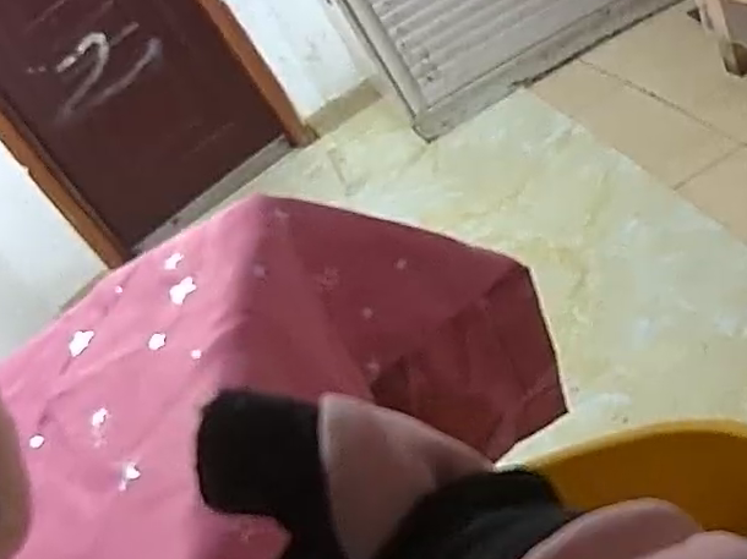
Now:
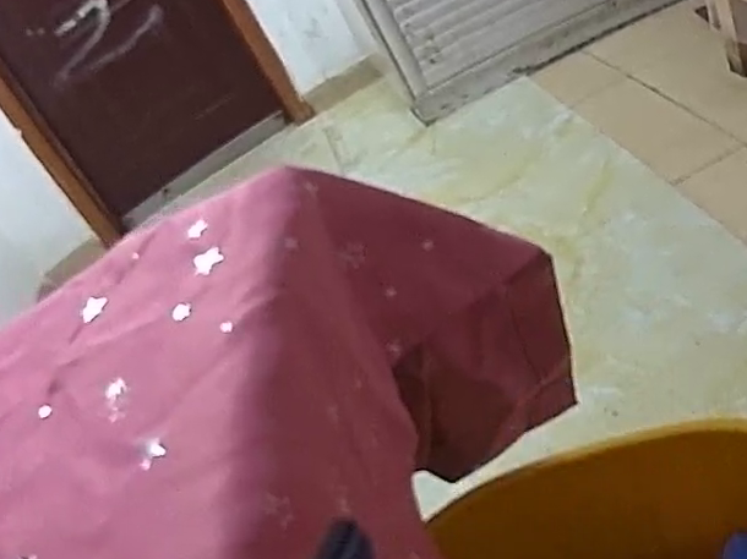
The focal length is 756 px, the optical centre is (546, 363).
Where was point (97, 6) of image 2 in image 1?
[96, 41]
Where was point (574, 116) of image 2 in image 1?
[574, 126]
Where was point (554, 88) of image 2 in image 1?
[553, 99]
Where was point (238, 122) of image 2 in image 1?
[242, 149]
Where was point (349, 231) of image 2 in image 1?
[323, 255]
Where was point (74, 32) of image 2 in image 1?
[74, 68]
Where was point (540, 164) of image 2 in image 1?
[542, 176]
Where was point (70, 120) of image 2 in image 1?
[75, 155]
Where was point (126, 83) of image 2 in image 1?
[129, 116]
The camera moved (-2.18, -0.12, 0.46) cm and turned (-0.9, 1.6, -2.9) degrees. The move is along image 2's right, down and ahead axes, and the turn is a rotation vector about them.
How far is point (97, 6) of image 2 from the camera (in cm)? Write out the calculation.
In image 1: (96, 41)
Lens distortion: too large to triangulate
Depth ~ 197.0 cm
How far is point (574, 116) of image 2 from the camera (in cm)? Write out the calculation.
In image 1: (574, 126)
Lens distortion: too large to triangulate
Depth ~ 179.7 cm
